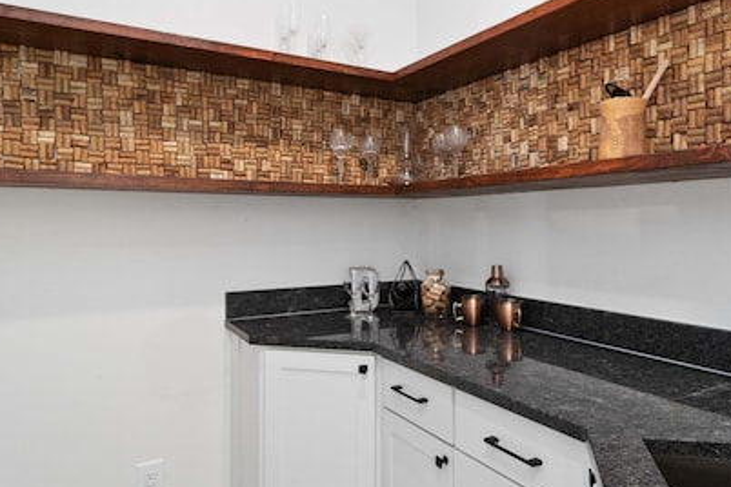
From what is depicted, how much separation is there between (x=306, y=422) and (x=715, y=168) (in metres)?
1.36

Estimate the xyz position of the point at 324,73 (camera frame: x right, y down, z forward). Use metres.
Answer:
(-0.15, -0.64, 2.18)

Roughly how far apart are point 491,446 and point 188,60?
63.6 inches

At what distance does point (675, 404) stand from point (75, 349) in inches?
72.2

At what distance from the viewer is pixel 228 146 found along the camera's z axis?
7.33ft

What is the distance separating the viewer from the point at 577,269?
1.85 meters

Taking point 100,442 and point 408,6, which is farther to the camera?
point 408,6

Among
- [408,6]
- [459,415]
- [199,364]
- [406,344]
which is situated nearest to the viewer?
[459,415]

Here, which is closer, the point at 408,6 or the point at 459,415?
the point at 459,415

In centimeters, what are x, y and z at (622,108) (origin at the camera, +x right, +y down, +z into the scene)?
(68, -36, 147)

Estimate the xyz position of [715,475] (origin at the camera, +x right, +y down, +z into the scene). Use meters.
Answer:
(0.61, 0.40, 0.96)

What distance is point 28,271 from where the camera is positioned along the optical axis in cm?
194

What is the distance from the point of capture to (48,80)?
6.44 feet

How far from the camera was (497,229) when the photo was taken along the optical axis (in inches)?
86.3

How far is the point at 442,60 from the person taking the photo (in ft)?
6.54

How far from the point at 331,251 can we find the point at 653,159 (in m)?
1.46

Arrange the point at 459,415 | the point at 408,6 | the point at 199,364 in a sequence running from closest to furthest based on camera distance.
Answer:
the point at 459,415
the point at 199,364
the point at 408,6

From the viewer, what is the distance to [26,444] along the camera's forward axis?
1940 mm

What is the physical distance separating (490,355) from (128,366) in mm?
1274

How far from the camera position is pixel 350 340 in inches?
71.5

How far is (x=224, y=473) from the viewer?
2235mm

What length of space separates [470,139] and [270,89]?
82cm
